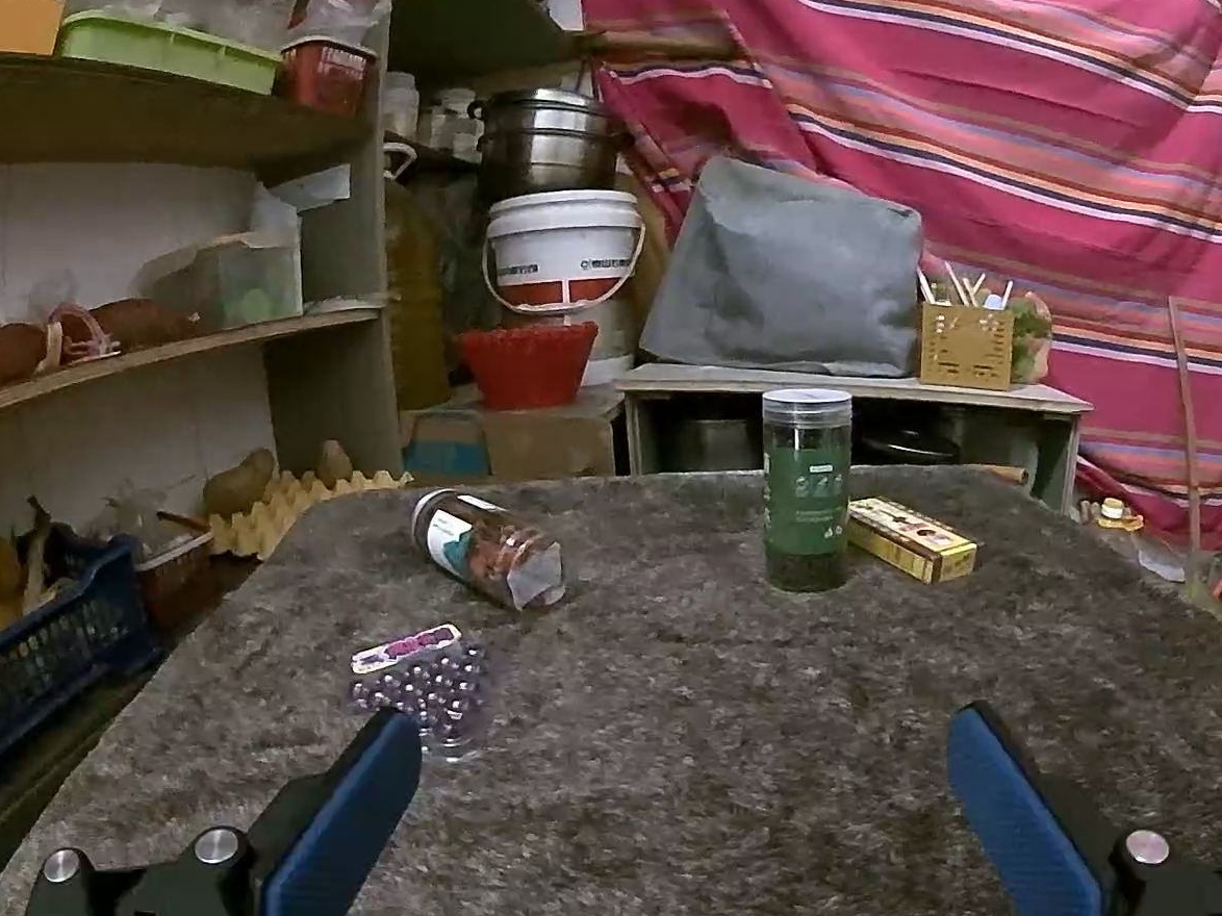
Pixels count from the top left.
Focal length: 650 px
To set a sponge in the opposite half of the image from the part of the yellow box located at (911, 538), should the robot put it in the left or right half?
left
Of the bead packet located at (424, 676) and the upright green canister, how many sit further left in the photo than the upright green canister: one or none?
one
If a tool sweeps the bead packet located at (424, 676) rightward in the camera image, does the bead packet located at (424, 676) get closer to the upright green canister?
yes
